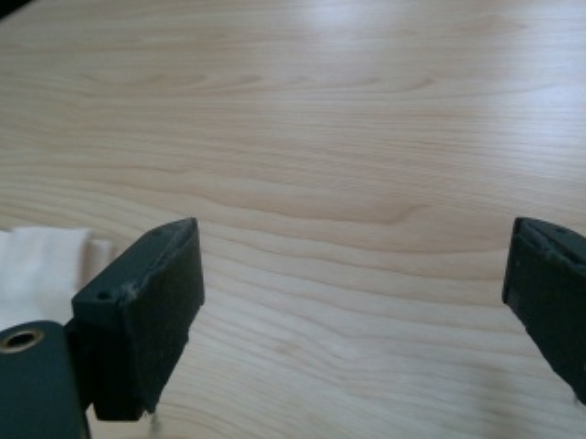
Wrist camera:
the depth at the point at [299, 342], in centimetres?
15 cm
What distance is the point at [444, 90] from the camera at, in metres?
0.22 m
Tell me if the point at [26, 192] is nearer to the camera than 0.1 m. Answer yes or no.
no
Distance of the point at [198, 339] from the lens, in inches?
6 in
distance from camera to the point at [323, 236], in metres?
0.18 m
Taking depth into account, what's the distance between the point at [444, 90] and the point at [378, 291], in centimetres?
13 cm
